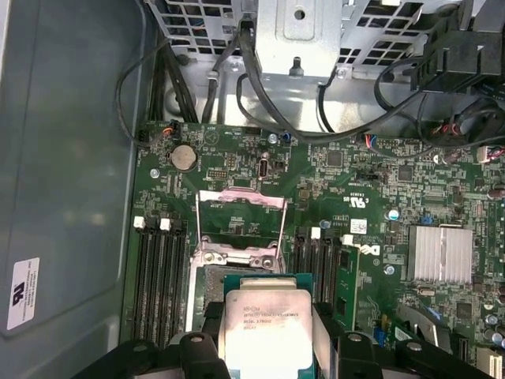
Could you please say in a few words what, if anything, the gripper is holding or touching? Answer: A CPU with a metal lid
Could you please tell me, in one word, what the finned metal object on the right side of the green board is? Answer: Heatsink
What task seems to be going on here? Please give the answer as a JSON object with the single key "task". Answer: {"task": "installing or removing a CPU on a computer motherboard"}
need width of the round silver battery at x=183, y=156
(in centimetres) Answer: 2.3cm.
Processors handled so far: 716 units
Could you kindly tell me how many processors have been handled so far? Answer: 716 units
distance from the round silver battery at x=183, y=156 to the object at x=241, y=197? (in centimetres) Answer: 5.7cm.
